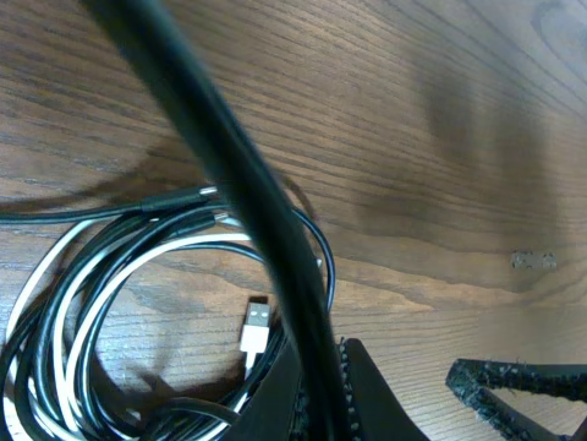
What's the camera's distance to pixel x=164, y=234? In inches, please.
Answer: The picture puts pixel x=164, y=234 at a depth of 7.3 inches.
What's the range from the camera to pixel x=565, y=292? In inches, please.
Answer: The z-distance from the camera to pixel x=565, y=292 is 15.9 inches.
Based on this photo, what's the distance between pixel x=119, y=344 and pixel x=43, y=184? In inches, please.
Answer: The real-world distance between pixel x=119, y=344 and pixel x=43, y=184 is approximately 3.1 inches.
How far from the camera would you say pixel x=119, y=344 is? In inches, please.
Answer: Pixel x=119, y=344 lies at roughly 7.5 inches from the camera.
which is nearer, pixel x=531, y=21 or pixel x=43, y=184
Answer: Comparing pixel x=531, y=21 and pixel x=43, y=184, the smaller distance from the camera belongs to pixel x=43, y=184.
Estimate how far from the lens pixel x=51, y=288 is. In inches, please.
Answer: The camera is separated from pixel x=51, y=288 by 6.9 inches.
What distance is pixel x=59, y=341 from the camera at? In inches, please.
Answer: Relative to the camera, pixel x=59, y=341 sits at a depth of 6.6 inches.
